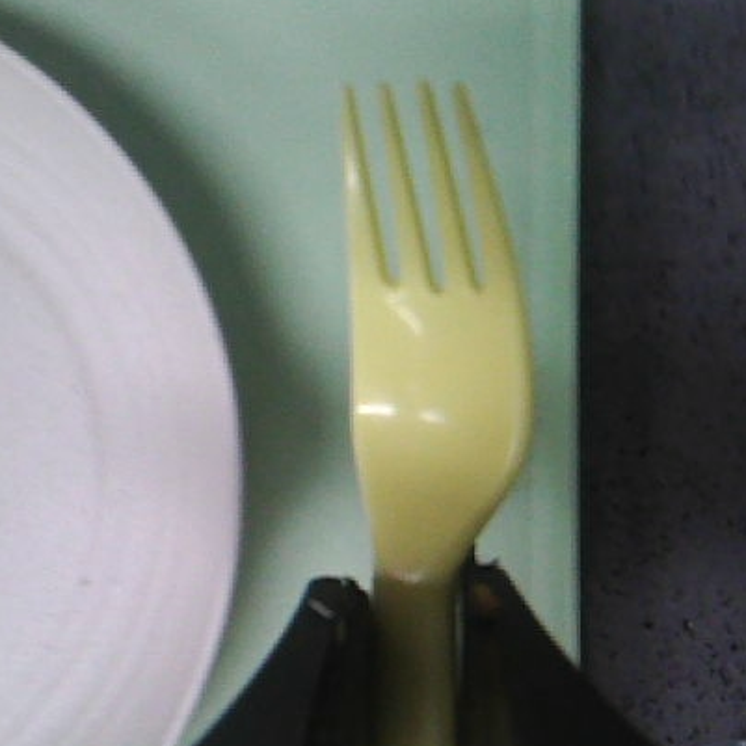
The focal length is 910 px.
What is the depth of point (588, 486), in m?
0.214
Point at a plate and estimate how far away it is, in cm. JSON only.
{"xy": [21, 430], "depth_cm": 21.4}
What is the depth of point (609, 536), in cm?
21.4
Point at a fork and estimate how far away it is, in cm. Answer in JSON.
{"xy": [443, 352], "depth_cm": 11.2}
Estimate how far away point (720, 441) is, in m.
0.213
